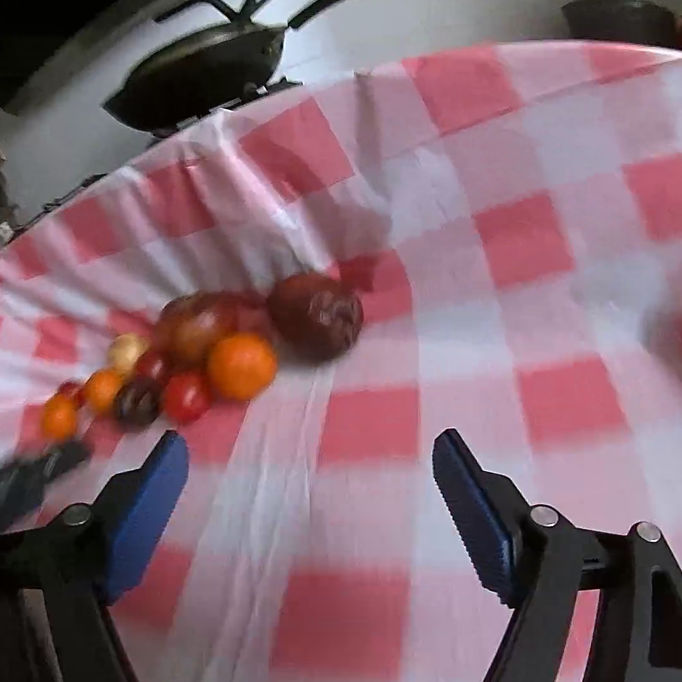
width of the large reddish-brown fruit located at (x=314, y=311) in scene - 63 mm
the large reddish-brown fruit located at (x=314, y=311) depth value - 242 mm
